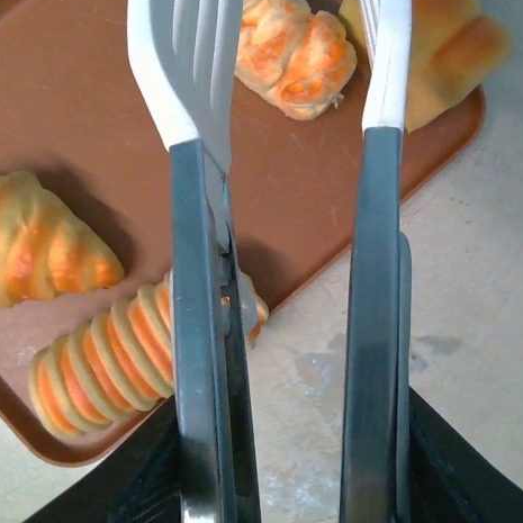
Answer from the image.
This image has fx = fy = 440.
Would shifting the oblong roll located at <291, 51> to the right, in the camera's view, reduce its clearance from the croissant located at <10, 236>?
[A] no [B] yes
[A]
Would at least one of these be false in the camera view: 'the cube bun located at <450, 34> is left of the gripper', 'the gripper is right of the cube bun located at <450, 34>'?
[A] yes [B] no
[A]
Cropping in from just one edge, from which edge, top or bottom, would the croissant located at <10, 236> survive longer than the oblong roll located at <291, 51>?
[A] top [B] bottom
[A]
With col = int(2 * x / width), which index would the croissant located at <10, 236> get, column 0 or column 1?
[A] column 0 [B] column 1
[A]
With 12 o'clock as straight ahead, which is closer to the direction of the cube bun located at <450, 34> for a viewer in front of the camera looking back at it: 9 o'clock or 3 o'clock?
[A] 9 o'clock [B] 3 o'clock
[A]
